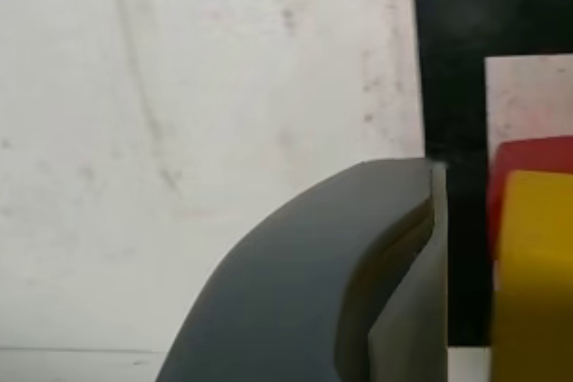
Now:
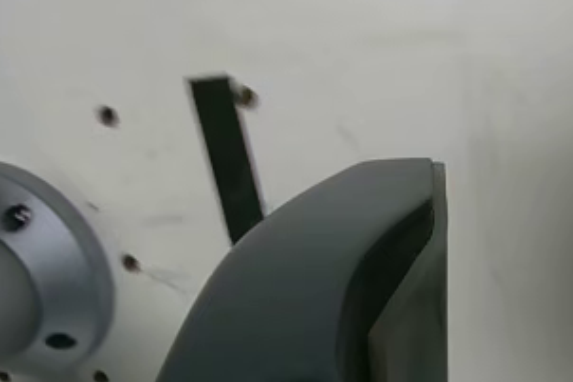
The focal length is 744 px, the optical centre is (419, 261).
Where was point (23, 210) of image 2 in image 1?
out of view
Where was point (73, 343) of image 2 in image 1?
out of view
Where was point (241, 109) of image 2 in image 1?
out of view
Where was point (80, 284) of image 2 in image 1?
out of view
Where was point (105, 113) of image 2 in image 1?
out of view
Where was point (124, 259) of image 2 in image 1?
out of view
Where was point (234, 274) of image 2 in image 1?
on the gripper
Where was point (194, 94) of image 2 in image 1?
out of view
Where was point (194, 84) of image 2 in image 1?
out of view
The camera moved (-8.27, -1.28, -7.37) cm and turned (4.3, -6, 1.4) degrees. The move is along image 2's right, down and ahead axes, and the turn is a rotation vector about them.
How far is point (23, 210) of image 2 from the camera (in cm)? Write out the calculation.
Match in image 1: out of view, so can't triangulate
Estimated depth ≈ 32.3 cm
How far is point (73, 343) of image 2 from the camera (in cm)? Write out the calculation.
Match in image 1: out of view, so can't triangulate
Estimated depth ≈ 35.2 cm
